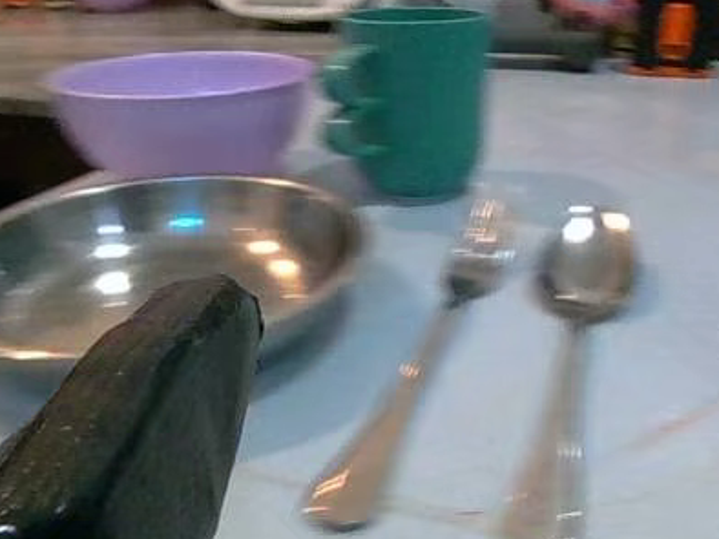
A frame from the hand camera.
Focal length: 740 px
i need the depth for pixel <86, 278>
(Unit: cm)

31.4 centimeters

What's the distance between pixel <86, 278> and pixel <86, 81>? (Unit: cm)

17.2 centimeters

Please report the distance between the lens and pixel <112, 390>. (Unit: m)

0.070 meters

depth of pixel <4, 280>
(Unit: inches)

11.8 inches

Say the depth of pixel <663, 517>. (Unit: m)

0.186 meters

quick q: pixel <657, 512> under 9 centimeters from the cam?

No

